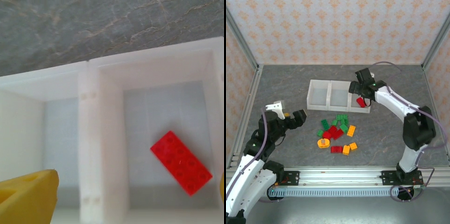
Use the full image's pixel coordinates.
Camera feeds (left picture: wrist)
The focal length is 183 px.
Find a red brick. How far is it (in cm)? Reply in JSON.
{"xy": [181, 162], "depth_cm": 19.1}
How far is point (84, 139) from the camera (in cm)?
15.7
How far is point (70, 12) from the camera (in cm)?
28.7
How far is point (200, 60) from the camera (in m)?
0.16
